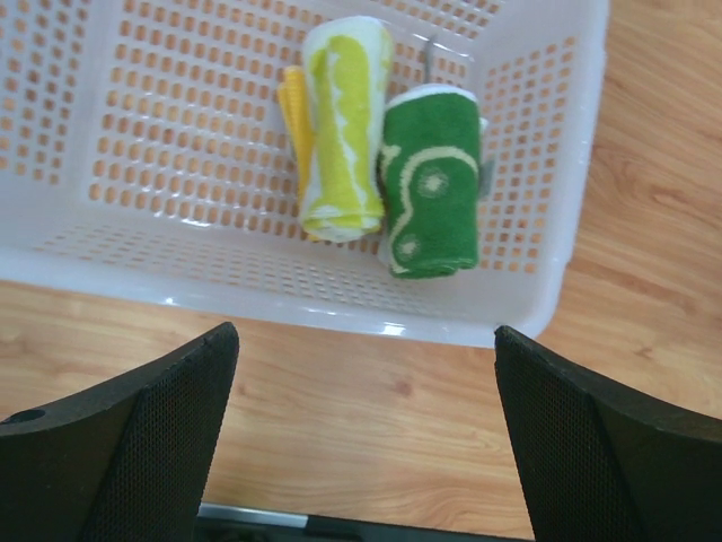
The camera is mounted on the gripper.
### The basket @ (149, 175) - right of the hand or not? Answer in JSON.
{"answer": false}

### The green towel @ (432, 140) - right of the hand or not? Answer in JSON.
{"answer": true}

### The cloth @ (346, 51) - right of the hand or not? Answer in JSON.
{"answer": false}

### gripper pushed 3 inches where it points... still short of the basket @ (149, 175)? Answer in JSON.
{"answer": true}

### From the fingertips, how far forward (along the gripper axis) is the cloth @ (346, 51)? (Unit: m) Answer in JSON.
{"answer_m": 0.20}

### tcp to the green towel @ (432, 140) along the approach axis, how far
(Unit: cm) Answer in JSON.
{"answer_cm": 17}

